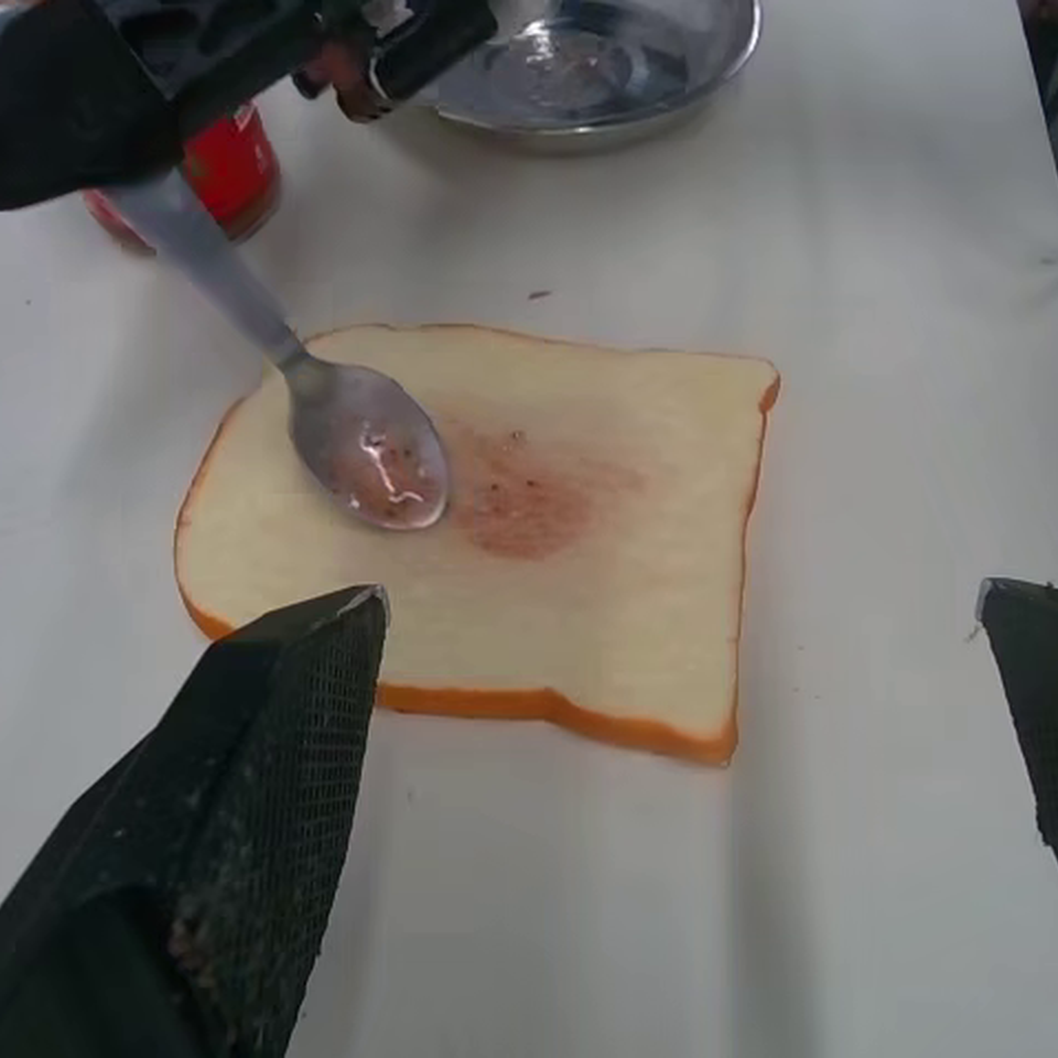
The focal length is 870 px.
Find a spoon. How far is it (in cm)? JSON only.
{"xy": [366, 441], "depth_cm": 20.7}
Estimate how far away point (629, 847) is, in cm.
17.5
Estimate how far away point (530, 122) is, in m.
0.275
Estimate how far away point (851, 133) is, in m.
0.301
